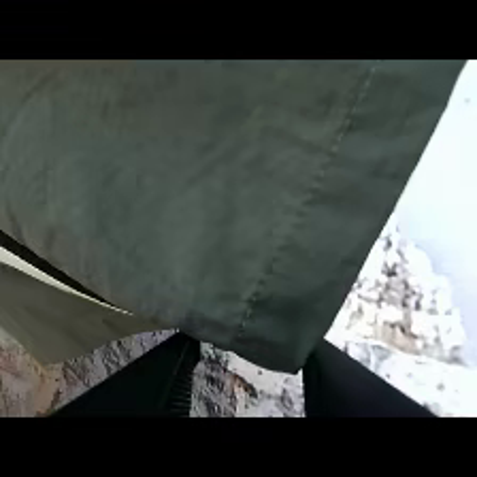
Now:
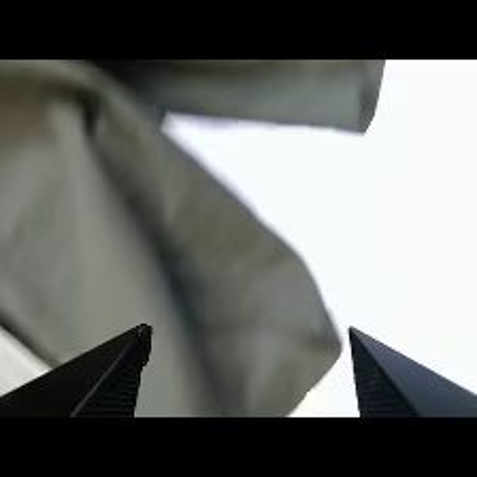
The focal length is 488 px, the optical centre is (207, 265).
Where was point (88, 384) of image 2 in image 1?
on the gripper
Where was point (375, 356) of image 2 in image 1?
on the gripper
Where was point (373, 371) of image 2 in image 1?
on the gripper
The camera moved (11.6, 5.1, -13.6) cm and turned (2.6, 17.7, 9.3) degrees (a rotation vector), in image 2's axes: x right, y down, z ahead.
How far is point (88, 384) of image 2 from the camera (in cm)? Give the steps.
Same point in image 1: it moves with the camera, so can't triangulate
Depth by eye ≈ 11.8 cm
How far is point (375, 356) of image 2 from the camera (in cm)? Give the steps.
Same point in image 1: it moves with the camera, so can't triangulate
Depth by eye ≈ 13.9 cm
